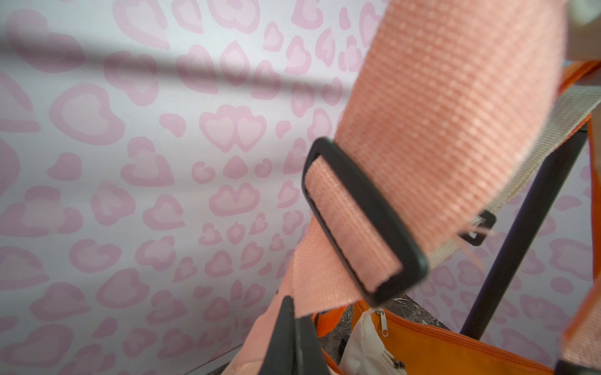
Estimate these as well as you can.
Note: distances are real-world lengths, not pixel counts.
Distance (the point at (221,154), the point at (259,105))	111 mm
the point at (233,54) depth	342 mm
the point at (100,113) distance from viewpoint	279 mm
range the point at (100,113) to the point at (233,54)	203 mm
